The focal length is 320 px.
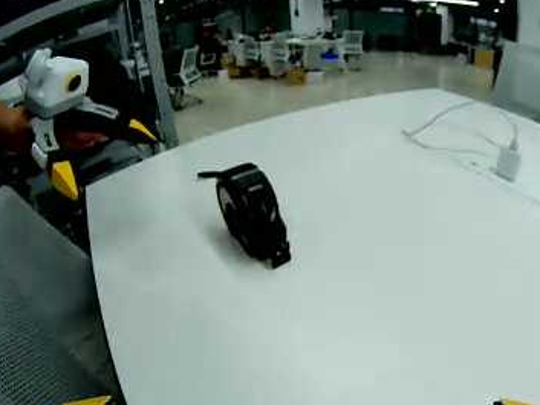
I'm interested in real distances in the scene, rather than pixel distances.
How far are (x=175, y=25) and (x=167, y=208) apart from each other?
558.6 cm

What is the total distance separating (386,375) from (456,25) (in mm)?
6082

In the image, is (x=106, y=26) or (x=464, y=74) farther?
(x=464, y=74)

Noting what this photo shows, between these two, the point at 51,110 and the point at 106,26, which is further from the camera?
the point at 106,26

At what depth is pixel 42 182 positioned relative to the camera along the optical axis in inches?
37.29

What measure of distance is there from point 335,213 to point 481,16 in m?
5.85

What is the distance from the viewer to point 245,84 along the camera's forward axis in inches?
167.06

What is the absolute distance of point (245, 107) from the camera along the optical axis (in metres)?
3.23

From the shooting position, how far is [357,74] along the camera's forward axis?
414.7 centimetres

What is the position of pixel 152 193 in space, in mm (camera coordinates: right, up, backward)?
(-191, 18, -502)

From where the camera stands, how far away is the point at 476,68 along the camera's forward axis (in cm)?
437.6

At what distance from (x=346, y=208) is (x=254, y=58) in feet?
15.27

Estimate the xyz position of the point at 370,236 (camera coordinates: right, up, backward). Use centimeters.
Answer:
(11.3, -3.7, -35.0)

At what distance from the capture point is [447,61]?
4.63 meters

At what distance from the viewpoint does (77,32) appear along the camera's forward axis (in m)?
1.49

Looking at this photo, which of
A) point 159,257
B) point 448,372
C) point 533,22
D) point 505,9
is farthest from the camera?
point 505,9

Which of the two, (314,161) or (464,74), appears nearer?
(314,161)

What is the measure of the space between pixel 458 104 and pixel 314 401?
0.95 meters

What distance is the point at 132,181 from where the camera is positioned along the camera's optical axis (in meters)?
0.56

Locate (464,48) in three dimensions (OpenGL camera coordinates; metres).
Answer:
(3.214, 2.809, -4.421)

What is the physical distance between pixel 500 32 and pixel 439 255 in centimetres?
574.3

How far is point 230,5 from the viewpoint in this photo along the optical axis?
5.00 m

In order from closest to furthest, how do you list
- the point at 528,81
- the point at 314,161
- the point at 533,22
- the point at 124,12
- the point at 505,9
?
the point at 314,161
the point at 528,81
the point at 124,12
the point at 533,22
the point at 505,9
